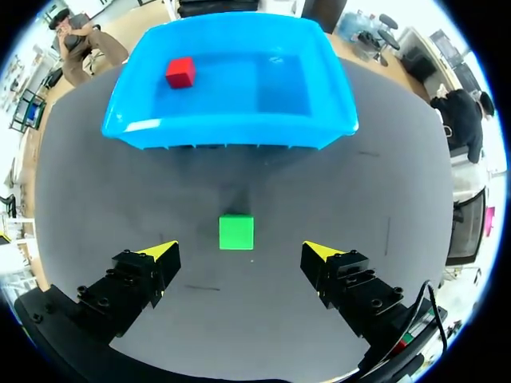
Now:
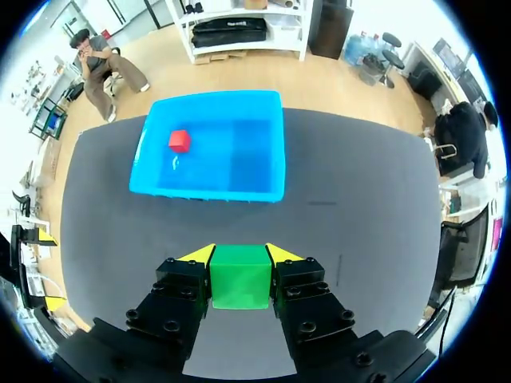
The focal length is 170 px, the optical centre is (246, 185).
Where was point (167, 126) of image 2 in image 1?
[162, 56]
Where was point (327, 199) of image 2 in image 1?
[372, 150]
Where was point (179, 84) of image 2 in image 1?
hidden
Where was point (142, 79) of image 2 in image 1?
[124, 53]
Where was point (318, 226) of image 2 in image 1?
[366, 182]
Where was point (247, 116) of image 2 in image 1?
[270, 49]
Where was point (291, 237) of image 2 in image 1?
[341, 196]
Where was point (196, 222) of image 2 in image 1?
[207, 181]
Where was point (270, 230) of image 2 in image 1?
[312, 186]
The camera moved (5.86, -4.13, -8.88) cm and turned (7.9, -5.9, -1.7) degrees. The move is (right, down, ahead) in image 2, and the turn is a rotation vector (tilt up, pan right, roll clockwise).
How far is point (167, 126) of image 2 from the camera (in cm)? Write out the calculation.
In image 1: (162, 56)
Lens distortion: too large to triangulate
Depth ≈ 29.5 cm
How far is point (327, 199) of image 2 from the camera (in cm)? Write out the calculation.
In image 1: (372, 150)
Lens distortion: too large to triangulate
Depth ≈ 25.9 cm
